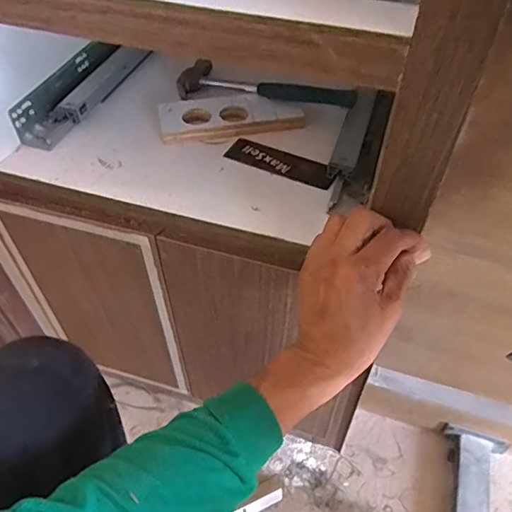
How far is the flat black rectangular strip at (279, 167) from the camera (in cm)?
56.1
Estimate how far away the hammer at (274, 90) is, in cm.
61.0
